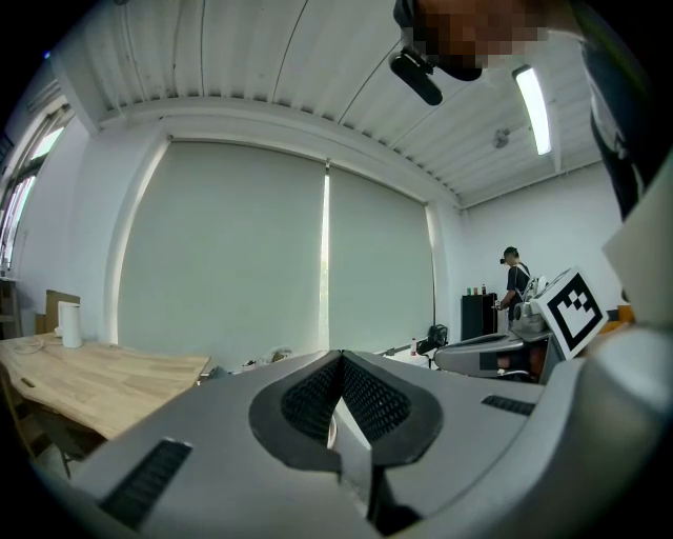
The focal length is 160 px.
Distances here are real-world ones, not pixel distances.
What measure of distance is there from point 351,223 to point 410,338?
4.988ft

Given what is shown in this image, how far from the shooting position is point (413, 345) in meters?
1.53

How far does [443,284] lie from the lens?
1991 mm

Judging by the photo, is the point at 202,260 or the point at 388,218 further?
the point at 388,218

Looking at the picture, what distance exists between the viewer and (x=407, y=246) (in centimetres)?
190.7

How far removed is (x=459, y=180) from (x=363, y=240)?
211.0 cm

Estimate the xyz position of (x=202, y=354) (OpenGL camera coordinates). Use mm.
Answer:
(-992, -605, -869)

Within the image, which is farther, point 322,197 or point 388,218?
point 388,218

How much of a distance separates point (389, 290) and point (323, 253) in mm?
824

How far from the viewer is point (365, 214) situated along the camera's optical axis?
1.66 m

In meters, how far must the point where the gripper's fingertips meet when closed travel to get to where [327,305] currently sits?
1.25

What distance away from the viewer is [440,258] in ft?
6.75

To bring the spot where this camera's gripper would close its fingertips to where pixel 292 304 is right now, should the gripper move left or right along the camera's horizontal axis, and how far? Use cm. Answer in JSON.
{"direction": "left", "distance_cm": 37.9}

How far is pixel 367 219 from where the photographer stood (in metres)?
1.67

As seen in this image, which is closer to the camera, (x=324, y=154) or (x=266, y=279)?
(x=266, y=279)

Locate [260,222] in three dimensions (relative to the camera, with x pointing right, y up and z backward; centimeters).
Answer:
(-64.3, 40.4, -120.1)

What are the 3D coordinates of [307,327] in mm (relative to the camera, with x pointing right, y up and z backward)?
(-260, -478, -1287)

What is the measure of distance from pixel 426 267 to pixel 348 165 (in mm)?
1664

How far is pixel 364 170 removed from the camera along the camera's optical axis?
1690 mm

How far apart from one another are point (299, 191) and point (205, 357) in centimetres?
149.5

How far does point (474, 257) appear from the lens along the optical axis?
229.4cm

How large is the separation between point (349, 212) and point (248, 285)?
117.4 cm

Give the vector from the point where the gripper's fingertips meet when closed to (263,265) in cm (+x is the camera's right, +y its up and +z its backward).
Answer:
(-59.8, 9.8, -107.0)

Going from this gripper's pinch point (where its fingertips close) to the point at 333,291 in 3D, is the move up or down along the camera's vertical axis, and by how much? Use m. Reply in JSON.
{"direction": "down", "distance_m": 0.118}

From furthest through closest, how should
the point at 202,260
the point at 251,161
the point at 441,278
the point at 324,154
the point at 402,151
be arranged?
1. the point at 441,278
2. the point at 402,151
3. the point at 324,154
4. the point at 251,161
5. the point at 202,260

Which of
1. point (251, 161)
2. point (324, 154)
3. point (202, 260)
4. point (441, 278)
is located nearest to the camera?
point (202, 260)

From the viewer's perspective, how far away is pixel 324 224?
1.46 metres
